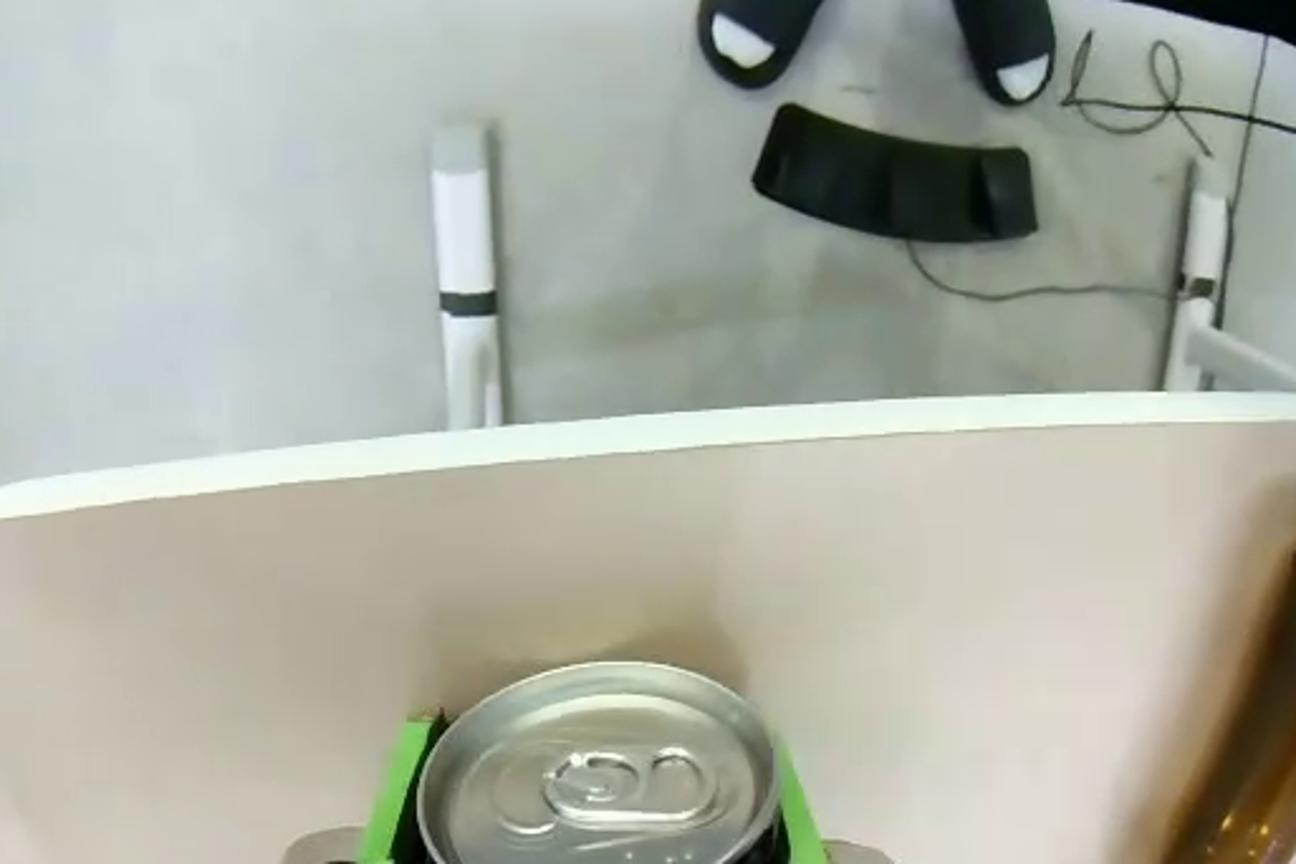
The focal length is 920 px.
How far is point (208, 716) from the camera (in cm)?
15.2
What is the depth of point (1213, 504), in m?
0.138
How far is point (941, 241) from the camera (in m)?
1.026
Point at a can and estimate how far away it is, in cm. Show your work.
Position in the image: (597, 812)
Edge pixels: (417, 794), (776, 815)
Size in the image = √((776 − 417)² + (815 − 794)²) = 360 px
Actual size ≈ 5.1 cm
Distance = focal length × actual size / size in the image = 920 × 5.1 / 360 = 13.0 cm
